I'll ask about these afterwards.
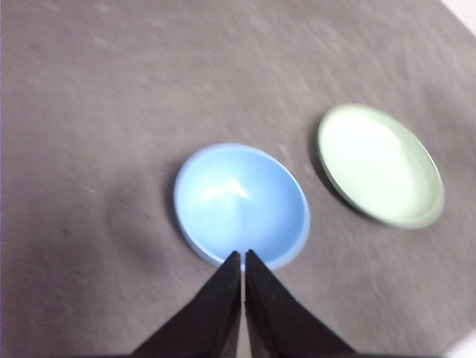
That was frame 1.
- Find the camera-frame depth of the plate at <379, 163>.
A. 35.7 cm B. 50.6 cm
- B
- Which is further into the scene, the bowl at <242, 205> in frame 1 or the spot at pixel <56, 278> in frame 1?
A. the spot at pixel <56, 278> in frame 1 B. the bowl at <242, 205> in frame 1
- B
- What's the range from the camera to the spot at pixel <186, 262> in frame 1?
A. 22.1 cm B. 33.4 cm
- B
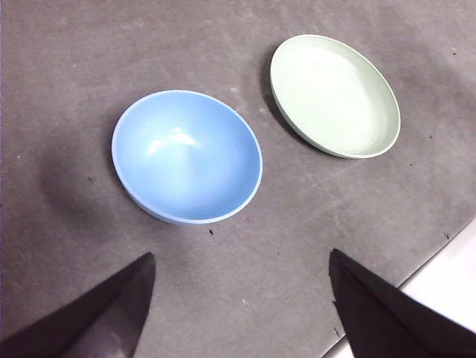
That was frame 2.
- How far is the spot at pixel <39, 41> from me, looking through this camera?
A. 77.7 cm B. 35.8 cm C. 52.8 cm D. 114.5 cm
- B
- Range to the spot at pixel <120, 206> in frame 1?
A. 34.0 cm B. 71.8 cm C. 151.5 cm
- A
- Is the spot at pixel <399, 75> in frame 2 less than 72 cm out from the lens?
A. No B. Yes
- B
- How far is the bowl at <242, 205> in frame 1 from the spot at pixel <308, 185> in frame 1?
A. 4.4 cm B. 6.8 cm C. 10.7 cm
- C
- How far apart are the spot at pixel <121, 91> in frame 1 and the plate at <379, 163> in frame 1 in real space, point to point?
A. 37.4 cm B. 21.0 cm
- A
